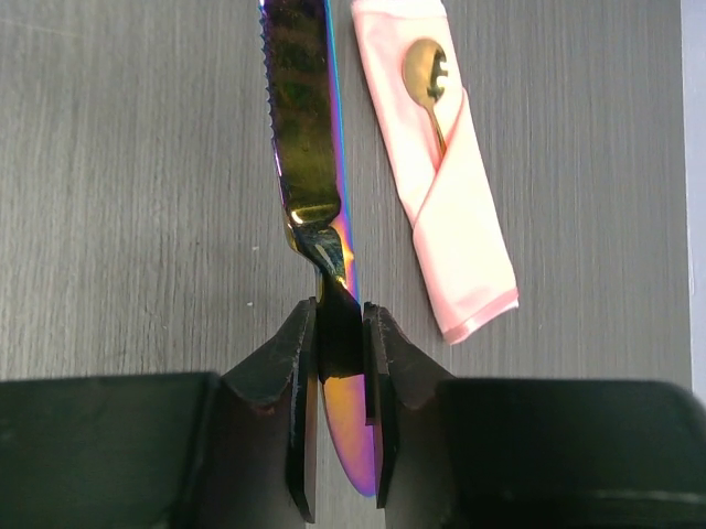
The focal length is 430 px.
Q: Where along the depth axis is the point at (x=618, y=144), counting from the camera? Measure in m. Tell me briefly.
A: Estimated at 0.459 m.
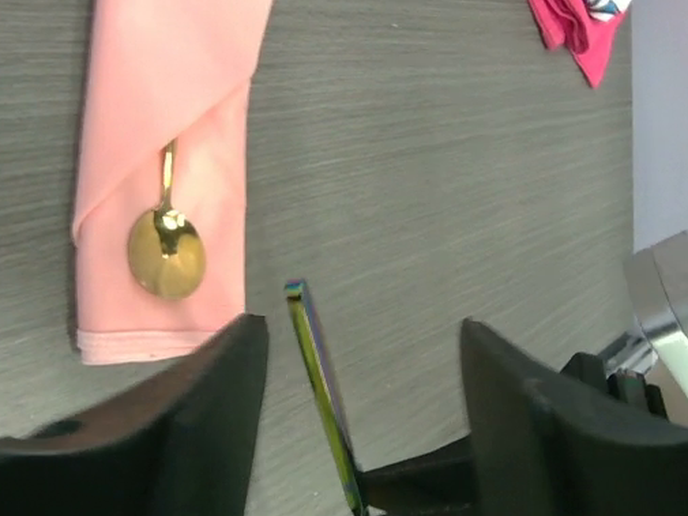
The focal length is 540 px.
Q: Where along the depth axis is the point at (x=350, y=59), counting from the camera? Measure in m. Tell me briefly.
A: Estimated at 0.360 m.
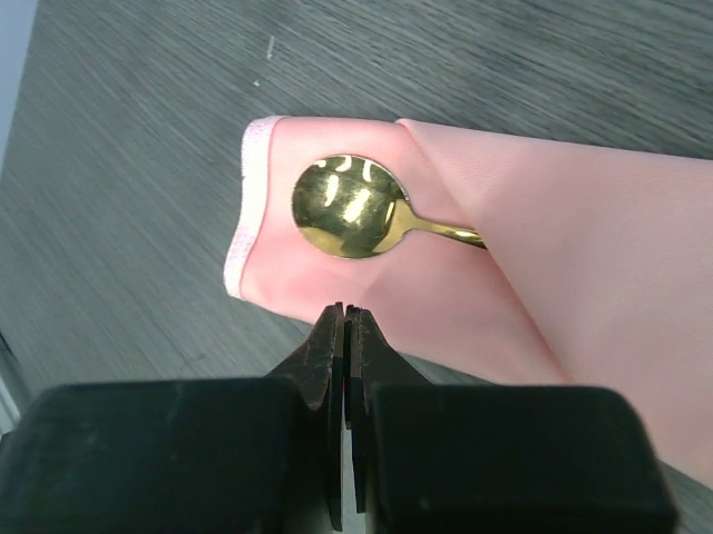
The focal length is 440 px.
Q: Where along the depth axis is the point at (x=246, y=39), counting from the camera? Measure in m. Tell me briefly.
A: Estimated at 0.213 m.
